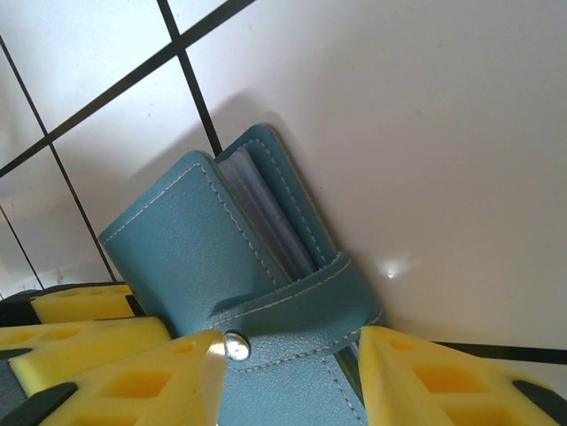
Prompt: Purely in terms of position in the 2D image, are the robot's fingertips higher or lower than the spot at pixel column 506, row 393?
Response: higher

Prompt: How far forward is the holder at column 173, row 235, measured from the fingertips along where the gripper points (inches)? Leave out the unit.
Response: 0.8

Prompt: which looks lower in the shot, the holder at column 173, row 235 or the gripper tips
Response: the gripper tips

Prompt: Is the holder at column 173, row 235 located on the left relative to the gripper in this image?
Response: yep

